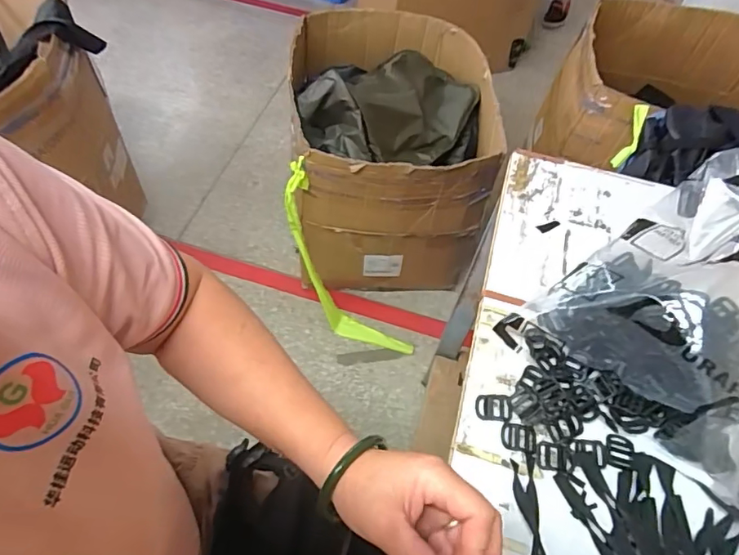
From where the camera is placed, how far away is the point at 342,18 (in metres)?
1.330

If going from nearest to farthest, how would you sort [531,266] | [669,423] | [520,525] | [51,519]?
[51,519] < [520,525] < [669,423] < [531,266]

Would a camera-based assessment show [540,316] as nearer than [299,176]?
Yes

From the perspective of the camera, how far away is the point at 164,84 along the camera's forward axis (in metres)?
1.844

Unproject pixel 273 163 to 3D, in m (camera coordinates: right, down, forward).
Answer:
(-0.327, -0.390, 1.709)

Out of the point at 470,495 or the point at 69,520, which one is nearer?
the point at 69,520

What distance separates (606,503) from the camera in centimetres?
46.0

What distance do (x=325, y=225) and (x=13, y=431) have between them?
979 mm

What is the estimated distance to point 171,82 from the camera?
1855 millimetres

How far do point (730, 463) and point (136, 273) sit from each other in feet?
1.781

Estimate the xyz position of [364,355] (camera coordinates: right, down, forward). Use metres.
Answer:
(-0.014, 0.210, 1.349)

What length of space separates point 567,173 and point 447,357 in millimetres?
540

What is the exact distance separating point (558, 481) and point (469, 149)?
3.164ft

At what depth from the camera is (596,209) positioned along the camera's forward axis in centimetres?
68.7

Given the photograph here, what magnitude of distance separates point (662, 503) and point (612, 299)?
0.193 m

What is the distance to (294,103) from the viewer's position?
3.626ft

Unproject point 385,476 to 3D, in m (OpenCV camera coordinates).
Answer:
(0.010, 0.131, 0.326)

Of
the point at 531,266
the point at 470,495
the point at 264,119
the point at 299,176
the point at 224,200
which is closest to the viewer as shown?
the point at 470,495

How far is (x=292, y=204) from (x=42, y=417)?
0.904 meters

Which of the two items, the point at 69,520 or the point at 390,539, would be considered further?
the point at 390,539

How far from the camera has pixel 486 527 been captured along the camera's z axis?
29.6 cm

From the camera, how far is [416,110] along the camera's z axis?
1.219 metres

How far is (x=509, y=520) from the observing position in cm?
45.5
